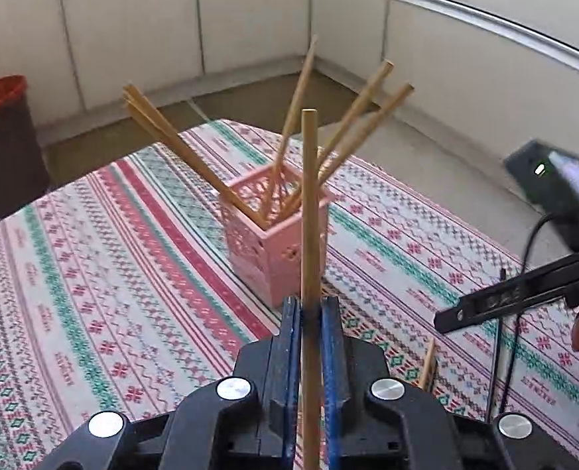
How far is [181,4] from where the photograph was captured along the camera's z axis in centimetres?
105.2

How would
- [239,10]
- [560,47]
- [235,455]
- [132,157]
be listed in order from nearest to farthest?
[235,455] → [132,157] → [560,47] → [239,10]

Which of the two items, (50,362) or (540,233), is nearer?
(50,362)

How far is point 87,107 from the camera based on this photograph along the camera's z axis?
1.10 meters

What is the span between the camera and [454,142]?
102.0cm

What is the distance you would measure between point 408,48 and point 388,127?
0.829 ft

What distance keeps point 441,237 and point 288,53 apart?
1.14 meters

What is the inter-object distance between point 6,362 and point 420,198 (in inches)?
20.20

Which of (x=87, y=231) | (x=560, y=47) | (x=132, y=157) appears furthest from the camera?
(x=560, y=47)

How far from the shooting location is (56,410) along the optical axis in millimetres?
295

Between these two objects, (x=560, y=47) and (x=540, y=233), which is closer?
(x=560, y=47)

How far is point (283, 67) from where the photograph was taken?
4.572 ft

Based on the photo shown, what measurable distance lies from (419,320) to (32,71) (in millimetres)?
1161

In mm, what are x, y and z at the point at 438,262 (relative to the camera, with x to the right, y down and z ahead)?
(158, 30, 418)

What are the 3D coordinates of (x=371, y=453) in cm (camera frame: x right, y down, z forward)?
(1.3, 3.8, 6.2)

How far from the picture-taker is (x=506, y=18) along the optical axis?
689mm

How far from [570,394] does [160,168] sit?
0.55 meters

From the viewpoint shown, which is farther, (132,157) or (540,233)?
(540,233)

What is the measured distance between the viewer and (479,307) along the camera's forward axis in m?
0.23

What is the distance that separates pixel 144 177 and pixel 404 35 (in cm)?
81.3

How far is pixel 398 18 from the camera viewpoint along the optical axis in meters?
0.96

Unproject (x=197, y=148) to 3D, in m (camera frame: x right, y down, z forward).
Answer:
(-0.133, -0.122, 0.568)

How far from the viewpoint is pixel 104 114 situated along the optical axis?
1.15 metres
